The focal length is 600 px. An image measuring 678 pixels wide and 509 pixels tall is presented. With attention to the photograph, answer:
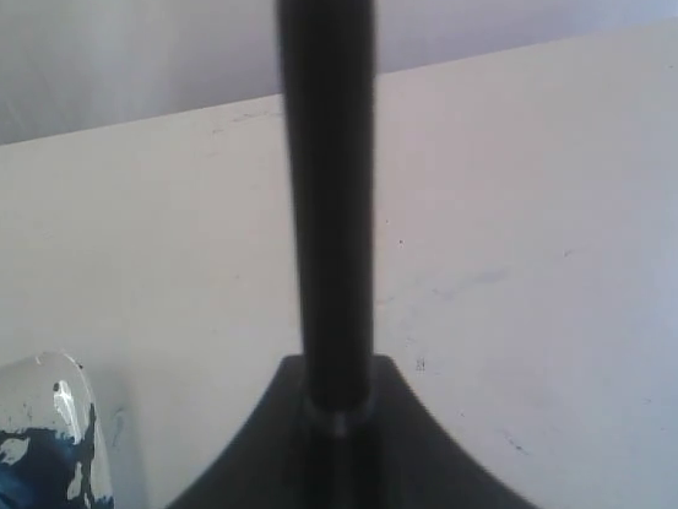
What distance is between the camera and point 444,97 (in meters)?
0.527

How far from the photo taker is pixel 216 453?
33.9 centimetres

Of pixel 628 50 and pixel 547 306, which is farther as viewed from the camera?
pixel 628 50

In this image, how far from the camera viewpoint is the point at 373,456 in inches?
3.80

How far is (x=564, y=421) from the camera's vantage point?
32.5 cm

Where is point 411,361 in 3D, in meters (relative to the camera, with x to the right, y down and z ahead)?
(0.043, 0.063, 0.361)

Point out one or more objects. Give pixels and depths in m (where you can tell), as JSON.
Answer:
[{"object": "brush", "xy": [324, 194]}, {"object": "dish", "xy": [9, 465], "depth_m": 0.339}]

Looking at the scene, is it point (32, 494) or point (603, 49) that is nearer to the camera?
point (32, 494)

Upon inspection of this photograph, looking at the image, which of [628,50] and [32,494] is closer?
[32,494]

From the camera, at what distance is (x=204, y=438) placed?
0.346 meters

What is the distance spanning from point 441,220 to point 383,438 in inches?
13.84

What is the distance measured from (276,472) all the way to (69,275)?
0.413 metres

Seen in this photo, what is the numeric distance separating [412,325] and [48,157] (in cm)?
38.0

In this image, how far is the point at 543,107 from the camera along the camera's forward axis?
50.0 cm

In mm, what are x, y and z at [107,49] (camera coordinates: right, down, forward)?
(-232, -205, 601)

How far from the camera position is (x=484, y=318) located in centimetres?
37.4

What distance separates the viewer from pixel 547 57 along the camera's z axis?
544 mm

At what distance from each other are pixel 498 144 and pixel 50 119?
48.1 centimetres
